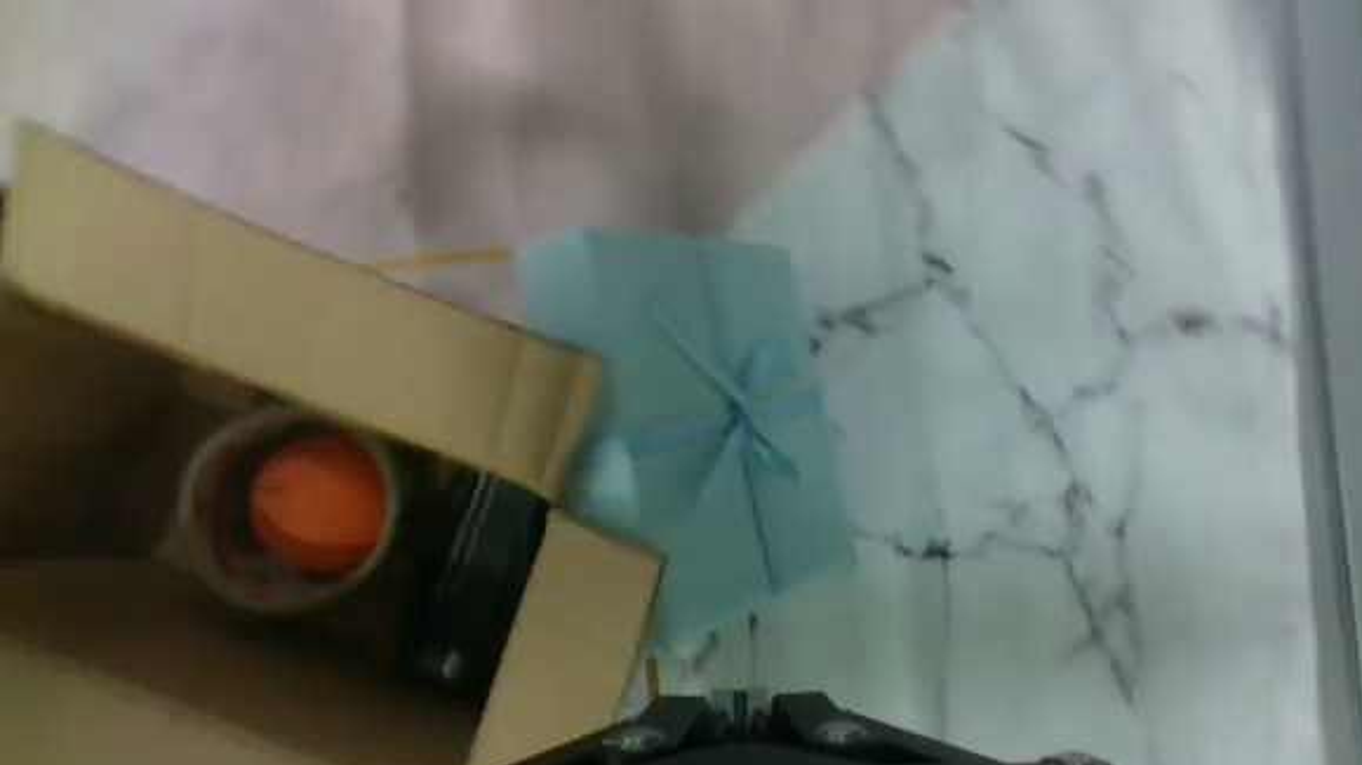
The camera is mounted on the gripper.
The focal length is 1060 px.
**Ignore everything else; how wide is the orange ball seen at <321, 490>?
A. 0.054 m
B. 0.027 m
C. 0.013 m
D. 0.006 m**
A. 0.054 m

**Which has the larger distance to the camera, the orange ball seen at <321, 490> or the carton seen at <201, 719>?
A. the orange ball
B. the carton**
A. the orange ball

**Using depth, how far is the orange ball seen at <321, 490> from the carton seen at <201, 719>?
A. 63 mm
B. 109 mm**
B. 109 mm

